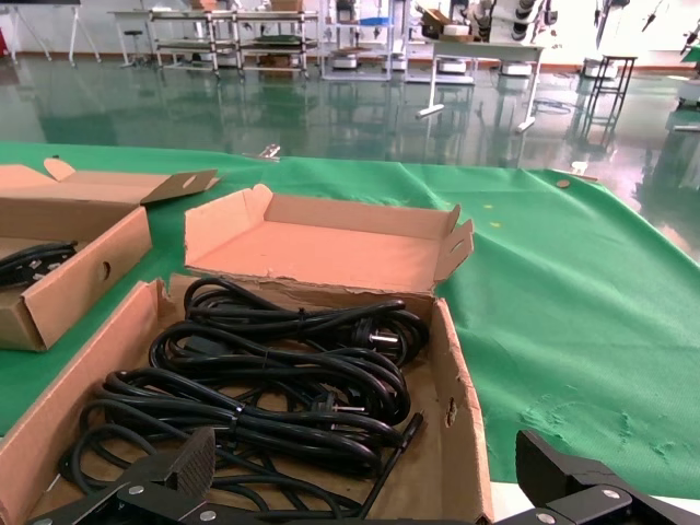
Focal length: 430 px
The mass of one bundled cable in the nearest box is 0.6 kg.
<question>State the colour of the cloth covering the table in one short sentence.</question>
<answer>The cloth is green.</answer>
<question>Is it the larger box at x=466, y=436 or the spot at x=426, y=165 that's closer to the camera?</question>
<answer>The larger box at x=466, y=436, by the look of it.</answer>
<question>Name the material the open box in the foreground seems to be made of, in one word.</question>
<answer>Cardboard</answer>
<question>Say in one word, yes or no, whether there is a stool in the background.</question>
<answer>Yes</answer>
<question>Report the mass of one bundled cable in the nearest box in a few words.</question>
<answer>0.6 kg</answer>
